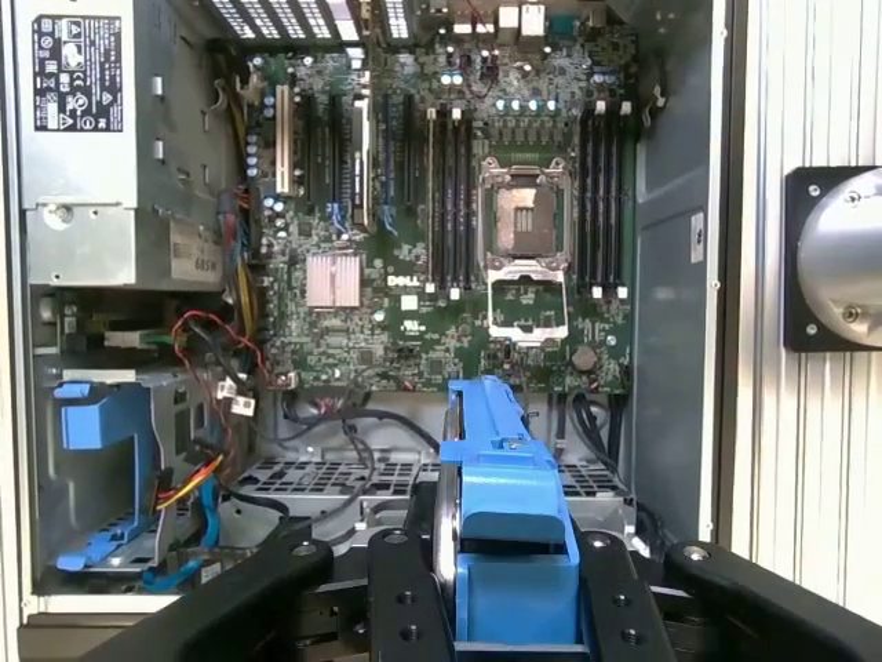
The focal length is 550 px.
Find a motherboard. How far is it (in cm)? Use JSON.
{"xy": [443, 182], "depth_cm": 45.2}
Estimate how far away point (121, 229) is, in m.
0.31
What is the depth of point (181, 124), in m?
0.36
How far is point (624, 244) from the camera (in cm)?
45.6
